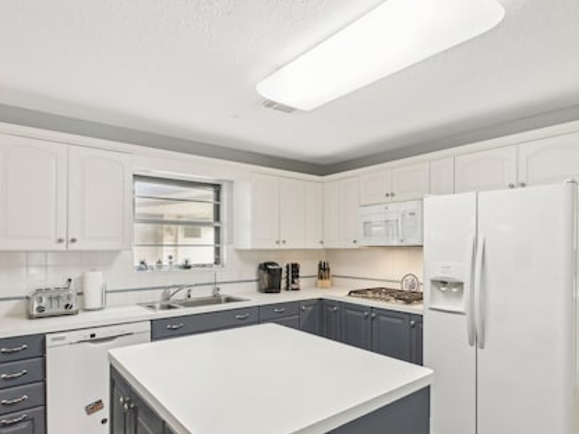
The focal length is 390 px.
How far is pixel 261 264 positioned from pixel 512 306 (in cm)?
259

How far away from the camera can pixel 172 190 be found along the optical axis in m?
3.85

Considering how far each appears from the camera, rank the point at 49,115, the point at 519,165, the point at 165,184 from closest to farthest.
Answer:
the point at 519,165 < the point at 49,115 < the point at 165,184

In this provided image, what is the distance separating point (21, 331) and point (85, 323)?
1.10 ft

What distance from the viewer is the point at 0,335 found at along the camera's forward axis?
7.96 feet

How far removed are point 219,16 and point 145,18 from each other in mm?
334

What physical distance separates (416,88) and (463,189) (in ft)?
3.25

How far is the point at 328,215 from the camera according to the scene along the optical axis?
14.4 feet

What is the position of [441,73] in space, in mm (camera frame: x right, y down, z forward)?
(895, -834, 2222)

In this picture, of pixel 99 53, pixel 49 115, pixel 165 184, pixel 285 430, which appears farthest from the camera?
pixel 165 184

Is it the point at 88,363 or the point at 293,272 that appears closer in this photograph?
the point at 88,363

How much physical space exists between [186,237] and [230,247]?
17.9 inches

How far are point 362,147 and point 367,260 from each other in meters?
1.25

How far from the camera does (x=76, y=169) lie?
2.98m

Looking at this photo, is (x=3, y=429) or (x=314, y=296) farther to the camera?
(x=314, y=296)

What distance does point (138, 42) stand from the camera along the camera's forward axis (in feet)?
6.69

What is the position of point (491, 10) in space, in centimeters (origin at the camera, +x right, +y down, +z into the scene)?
(73, -74, 136)

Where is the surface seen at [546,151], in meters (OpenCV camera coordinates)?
(1.72, -0.44, 2.45)

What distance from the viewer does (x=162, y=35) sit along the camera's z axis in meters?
1.96

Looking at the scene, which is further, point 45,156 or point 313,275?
point 313,275

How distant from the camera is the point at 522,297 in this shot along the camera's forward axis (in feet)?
6.98

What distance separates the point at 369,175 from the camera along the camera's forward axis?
3.89 metres

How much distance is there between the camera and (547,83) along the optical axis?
228cm
